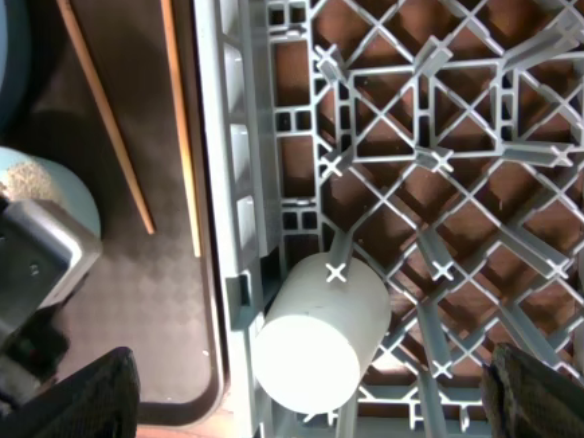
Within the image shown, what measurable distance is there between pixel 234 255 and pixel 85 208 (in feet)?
0.53

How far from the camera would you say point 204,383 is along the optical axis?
1.158 feet

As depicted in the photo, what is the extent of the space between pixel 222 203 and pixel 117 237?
15.9 centimetres

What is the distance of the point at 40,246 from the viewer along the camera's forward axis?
0.20m

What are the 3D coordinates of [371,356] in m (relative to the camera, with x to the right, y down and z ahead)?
(0.046, 0.079, 0.248)

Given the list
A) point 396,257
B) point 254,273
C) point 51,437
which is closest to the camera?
point 51,437

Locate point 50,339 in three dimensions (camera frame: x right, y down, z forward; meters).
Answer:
(-0.132, 0.066, 0.241)

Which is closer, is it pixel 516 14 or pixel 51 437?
pixel 51 437

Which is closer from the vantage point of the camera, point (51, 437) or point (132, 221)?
point (51, 437)

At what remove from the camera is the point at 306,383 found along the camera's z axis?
0.759 ft

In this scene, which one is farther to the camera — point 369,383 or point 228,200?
point 369,383

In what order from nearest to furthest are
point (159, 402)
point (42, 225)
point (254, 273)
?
point (42, 225) < point (254, 273) < point (159, 402)

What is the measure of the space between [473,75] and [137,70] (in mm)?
229

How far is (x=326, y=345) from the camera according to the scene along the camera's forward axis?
225 millimetres

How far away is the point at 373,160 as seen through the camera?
285 millimetres

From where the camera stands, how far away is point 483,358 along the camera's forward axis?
31.0cm

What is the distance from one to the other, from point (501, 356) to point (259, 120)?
21.1 centimetres

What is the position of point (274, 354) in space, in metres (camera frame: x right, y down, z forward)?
(-0.009, 0.072, 0.233)

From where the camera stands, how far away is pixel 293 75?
29.3 centimetres

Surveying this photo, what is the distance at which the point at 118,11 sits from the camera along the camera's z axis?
309 mm

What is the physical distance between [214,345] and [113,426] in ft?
0.90

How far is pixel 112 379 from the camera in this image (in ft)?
0.27

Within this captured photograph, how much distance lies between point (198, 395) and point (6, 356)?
0.562ft
